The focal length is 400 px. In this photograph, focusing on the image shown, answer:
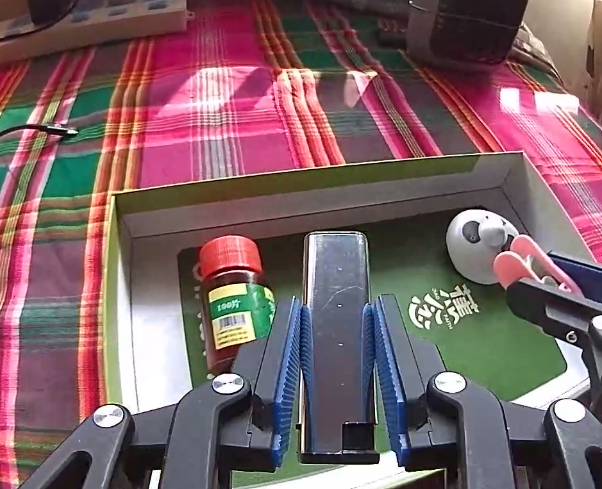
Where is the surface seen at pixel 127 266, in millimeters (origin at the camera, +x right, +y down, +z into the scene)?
(-86, 12, 182)

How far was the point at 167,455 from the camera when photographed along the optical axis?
0.203 ft

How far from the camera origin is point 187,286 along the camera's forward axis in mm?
188

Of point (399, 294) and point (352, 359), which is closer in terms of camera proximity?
point (352, 359)

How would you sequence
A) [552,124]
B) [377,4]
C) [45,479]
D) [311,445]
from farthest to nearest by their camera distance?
[377,4] > [552,124] > [311,445] > [45,479]

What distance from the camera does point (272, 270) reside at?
0.650 feet

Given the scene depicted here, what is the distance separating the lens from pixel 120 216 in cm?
18.2

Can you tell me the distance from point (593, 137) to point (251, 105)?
0.349m

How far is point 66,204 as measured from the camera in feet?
0.681

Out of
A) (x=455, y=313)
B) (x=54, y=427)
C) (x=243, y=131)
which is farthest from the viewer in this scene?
(x=243, y=131)

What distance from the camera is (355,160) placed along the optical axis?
0.254 m

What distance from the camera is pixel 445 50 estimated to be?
1.062 ft

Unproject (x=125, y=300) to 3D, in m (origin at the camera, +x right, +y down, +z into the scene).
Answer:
(-0.081, 0.027, 0.170)

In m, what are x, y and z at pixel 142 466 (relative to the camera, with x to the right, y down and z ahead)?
(-0.035, 0.048, 0.071)

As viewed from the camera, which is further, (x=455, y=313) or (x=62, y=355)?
(x=455, y=313)

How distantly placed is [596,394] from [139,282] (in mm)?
197

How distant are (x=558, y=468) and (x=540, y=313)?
0.099m

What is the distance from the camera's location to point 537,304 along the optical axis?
0.141 meters

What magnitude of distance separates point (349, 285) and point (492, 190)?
16.8 cm

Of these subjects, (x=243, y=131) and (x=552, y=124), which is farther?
(x=552, y=124)

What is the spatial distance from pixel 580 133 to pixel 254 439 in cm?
41.6

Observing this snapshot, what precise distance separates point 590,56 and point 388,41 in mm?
335

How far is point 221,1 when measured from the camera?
1.289 ft
